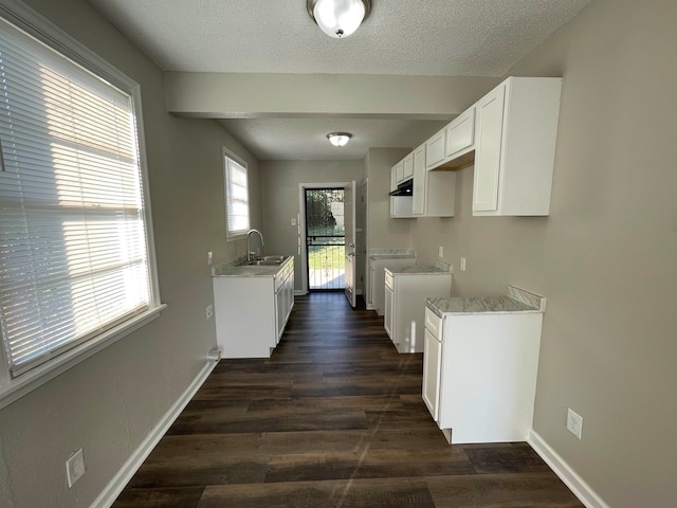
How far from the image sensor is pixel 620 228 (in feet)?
3.96

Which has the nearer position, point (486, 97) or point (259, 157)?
point (486, 97)

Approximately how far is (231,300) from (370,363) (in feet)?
5.25

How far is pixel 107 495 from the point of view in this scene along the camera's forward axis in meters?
1.38

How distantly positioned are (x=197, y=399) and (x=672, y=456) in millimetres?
2771

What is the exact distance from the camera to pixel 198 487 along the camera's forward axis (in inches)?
58.4

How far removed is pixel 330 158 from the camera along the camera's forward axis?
4.77 metres

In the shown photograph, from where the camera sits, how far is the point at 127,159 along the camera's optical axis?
1.61 meters

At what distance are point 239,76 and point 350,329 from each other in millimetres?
2971

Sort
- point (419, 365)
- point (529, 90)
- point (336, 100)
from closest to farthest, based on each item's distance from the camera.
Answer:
point (529, 90), point (336, 100), point (419, 365)

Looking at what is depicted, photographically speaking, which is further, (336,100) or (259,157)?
(259,157)

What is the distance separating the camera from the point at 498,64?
1.95 m

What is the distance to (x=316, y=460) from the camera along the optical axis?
5.39ft

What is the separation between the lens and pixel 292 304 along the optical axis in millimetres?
4184

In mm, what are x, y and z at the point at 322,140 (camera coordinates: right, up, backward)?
(-226, 1566, -3674)

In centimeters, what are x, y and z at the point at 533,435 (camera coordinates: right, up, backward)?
(127, -118, -174)

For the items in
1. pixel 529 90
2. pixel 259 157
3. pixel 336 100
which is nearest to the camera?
pixel 529 90

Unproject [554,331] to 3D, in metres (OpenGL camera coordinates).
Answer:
(1.29, -0.46, -1.59)

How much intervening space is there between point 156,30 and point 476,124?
2.04 meters

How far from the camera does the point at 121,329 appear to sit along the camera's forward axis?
1.47 m

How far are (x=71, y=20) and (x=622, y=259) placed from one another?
2.78m

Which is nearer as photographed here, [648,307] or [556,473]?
[648,307]

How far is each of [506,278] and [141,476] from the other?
2660mm
